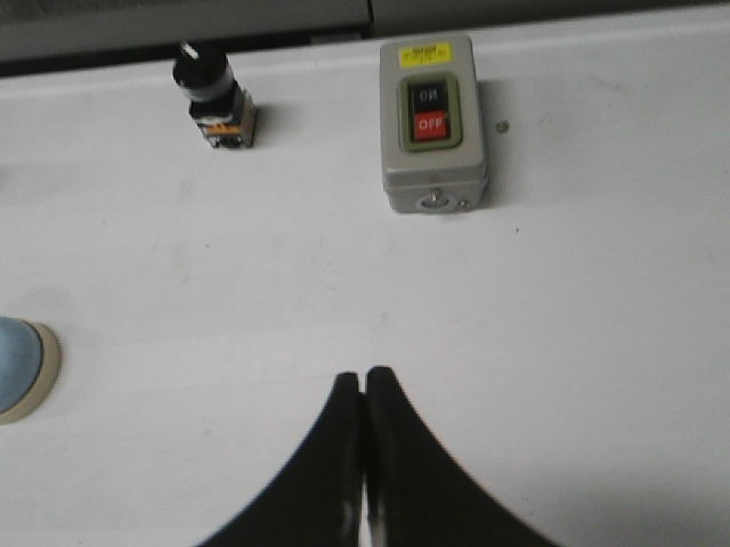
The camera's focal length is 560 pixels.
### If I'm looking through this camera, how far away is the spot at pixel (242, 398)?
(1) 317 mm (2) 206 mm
1

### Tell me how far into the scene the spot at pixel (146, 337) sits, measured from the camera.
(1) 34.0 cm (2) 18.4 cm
1

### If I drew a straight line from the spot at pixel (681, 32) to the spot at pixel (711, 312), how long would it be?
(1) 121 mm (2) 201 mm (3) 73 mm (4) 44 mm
2

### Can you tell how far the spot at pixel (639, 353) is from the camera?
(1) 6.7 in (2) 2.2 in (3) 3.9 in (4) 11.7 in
4

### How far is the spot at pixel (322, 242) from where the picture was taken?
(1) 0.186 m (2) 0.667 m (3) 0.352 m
3

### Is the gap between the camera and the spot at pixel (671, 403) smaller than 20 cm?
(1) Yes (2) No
2

